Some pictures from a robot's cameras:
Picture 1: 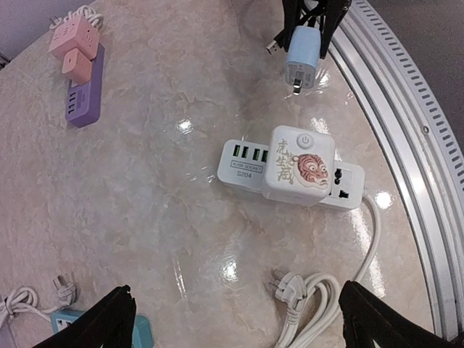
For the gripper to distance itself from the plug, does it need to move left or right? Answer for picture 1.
Left.
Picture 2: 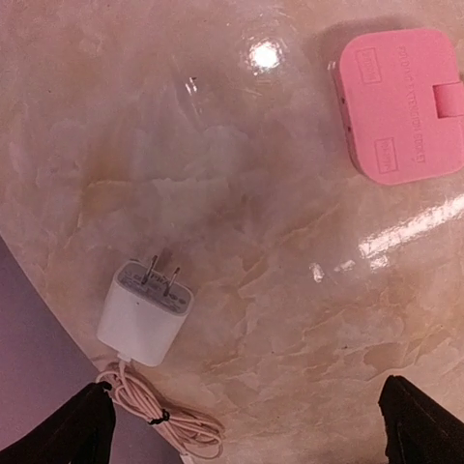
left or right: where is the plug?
Left.
